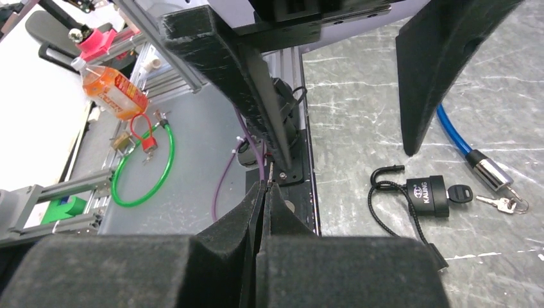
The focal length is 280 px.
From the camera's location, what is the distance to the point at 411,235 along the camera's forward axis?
1.256 ft

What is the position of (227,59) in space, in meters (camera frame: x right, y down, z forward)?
(-0.020, -0.038, 0.112)

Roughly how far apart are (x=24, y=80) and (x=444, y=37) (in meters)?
3.067

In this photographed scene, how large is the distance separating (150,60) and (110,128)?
6.315 feet

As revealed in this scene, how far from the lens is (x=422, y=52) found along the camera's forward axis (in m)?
0.138

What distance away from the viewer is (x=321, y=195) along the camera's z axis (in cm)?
46.7

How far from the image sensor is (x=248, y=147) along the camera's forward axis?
570mm

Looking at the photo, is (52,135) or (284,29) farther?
(52,135)

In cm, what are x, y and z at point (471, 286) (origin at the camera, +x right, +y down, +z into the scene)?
(23.2, 16.0, 32.9)

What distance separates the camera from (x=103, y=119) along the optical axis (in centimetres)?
264.0

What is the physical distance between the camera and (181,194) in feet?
1.929

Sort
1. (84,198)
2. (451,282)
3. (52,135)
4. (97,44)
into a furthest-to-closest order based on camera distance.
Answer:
1. (52,135)
2. (97,44)
3. (84,198)
4. (451,282)

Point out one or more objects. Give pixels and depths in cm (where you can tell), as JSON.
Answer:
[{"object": "black padlock", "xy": [428, 195], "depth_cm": 37.6}, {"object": "blue cable lock", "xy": [457, 138]}, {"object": "black-headed key", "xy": [459, 192], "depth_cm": 37.1}]

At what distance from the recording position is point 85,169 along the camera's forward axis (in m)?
2.304

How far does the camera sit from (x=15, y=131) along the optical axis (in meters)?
2.092

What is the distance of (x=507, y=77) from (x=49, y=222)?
1.015m

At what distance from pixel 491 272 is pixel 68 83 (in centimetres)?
330.1

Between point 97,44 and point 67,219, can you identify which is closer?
point 67,219
